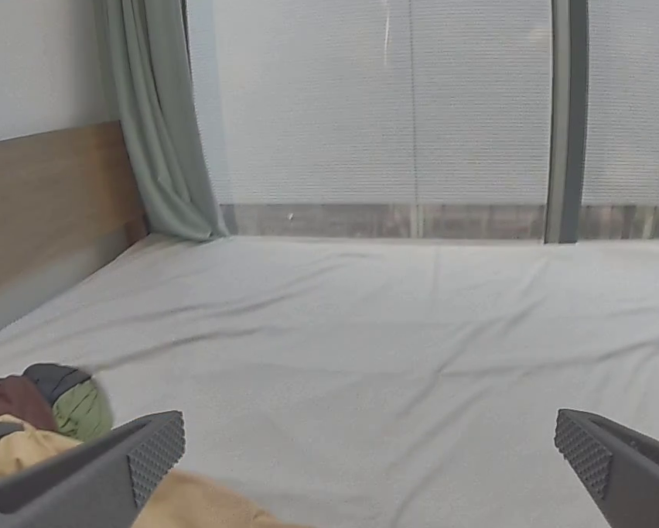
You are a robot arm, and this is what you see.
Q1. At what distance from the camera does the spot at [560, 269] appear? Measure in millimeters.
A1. 1069 mm.

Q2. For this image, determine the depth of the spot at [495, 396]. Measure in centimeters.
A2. Roughly 66.1 cm.

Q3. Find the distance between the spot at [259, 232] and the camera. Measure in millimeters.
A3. Maybe 1633 mm.

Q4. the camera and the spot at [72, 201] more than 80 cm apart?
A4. Yep.

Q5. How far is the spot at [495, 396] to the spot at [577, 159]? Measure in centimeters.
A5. It comes to 89.8 cm.

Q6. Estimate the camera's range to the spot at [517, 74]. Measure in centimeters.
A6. That's 118.7 cm.

